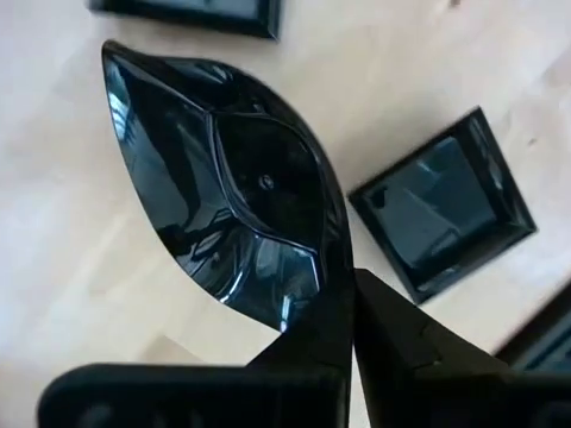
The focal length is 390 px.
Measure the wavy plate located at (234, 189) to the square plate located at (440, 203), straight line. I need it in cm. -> 9.6 centimetres
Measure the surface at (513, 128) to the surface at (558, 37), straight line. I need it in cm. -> 4.1 centimetres
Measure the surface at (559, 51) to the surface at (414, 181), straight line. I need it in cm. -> 8.4 centimetres
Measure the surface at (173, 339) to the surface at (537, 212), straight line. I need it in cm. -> 18.4 centimetres
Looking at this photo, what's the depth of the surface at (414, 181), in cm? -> 16.4 centimetres
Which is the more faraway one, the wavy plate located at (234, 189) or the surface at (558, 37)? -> the surface at (558, 37)
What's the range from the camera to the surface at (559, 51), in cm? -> 16.0 centimetres
